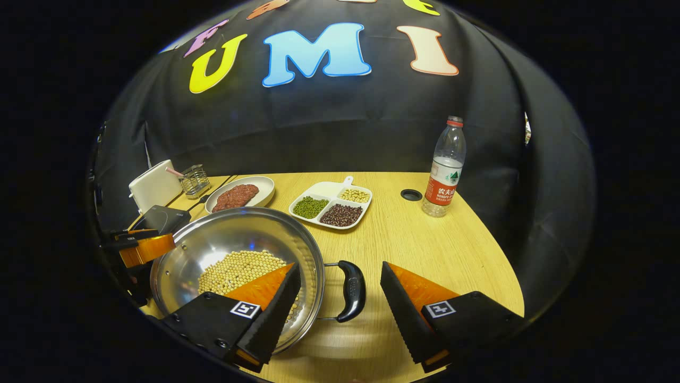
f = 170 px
**What is the distance between the camera and the spot at pixel [210, 215], in m?**
0.239 metres

**Tell me which of the spot at pixel [323, 317] and the spot at pixel [267, 255] is more distant from the lens.**
the spot at pixel [267, 255]

**Estimate the camera's range to the spot at pixel [428, 126]. Give it in m.**
0.459 metres

**Measure the straight-line distance from the spot at pixel [217, 177] to the spot at pixel [253, 170]. Give it in m.**
0.195 metres

**The spot at pixel [217, 177] further away than the spot at pixel [477, 260]? (Y/N)**
Y

**So how far away from us is the spot at pixel [253, 170] in this picture, in m?**
0.613 metres

**The spot at pixel [477, 260] is how far from the spot at pixel [210, 215], in m?**
0.482 metres

**how far is it the spot at pixel [267, 255] to the spot at pixel [323, 317]
Give it in m.**
0.142 metres

